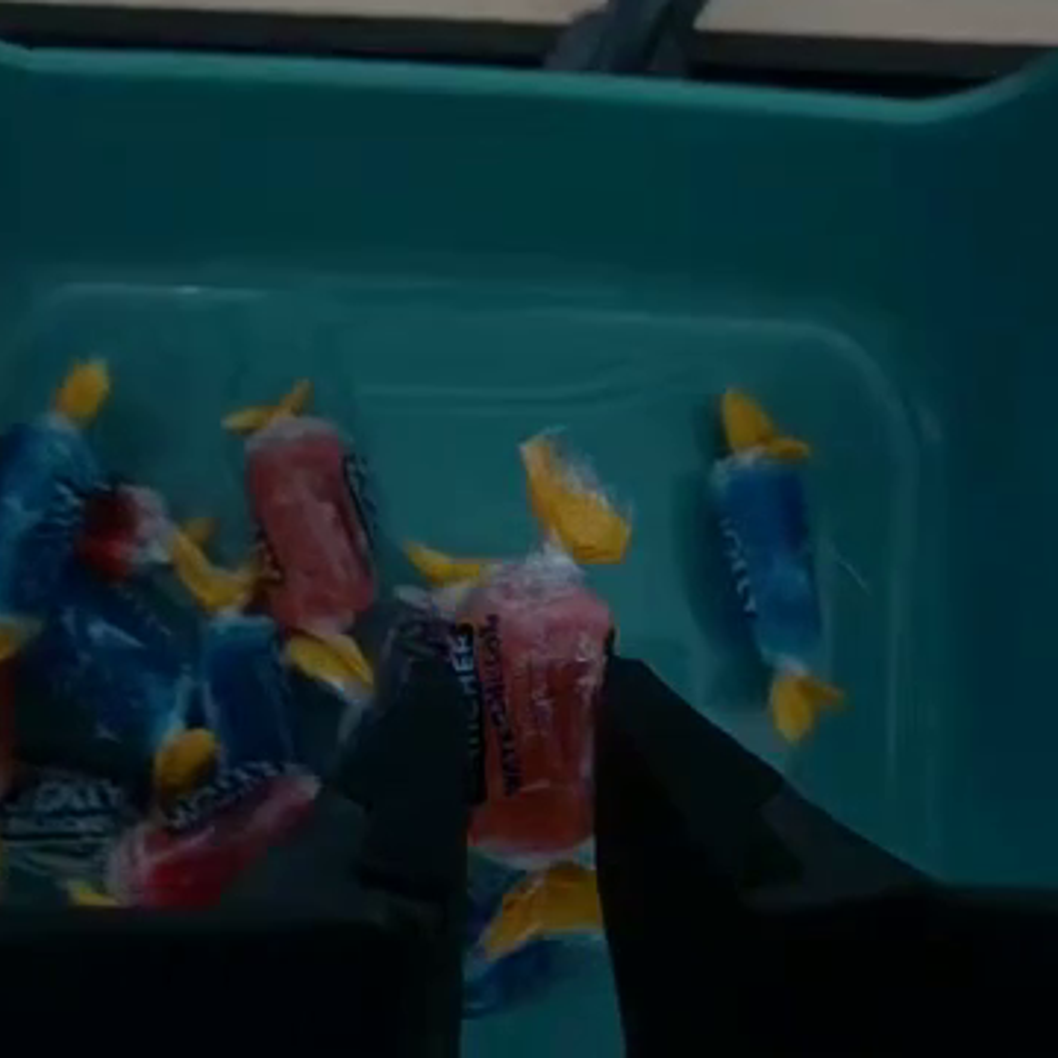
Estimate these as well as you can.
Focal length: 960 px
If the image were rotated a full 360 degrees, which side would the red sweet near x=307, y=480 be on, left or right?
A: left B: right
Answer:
A
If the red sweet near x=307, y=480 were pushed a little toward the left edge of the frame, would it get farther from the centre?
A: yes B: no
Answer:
A
